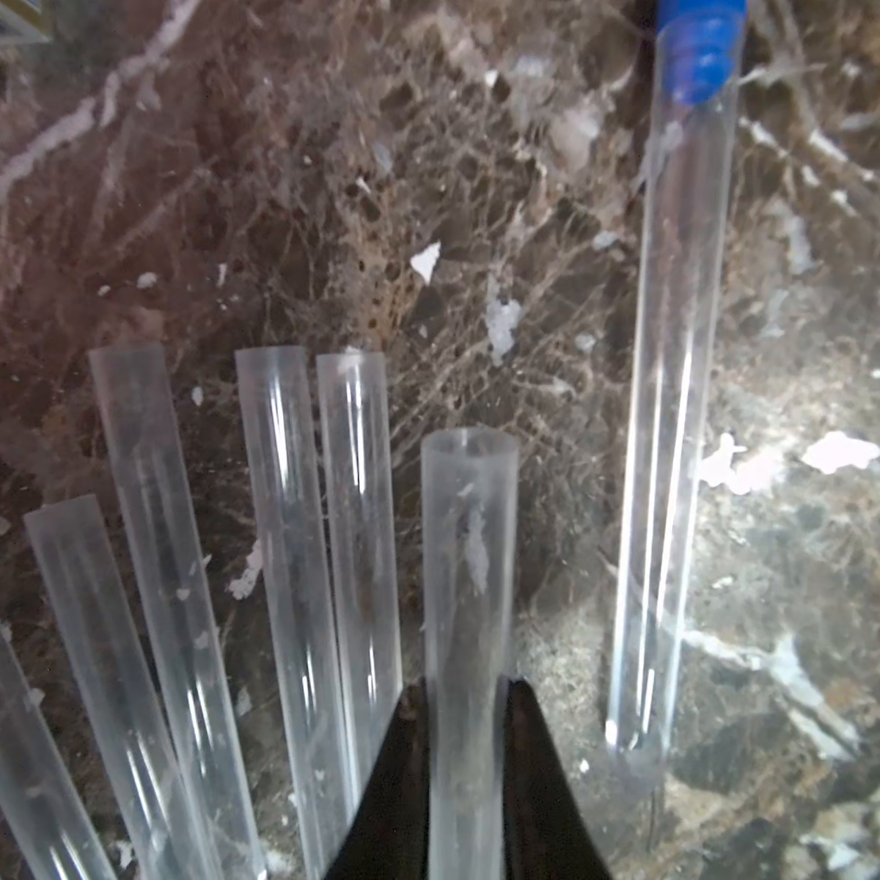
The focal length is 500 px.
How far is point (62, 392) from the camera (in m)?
0.130
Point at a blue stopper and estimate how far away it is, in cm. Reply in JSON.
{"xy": [700, 45], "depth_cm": 9.1}
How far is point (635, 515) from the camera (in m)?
0.115
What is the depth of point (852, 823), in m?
0.119
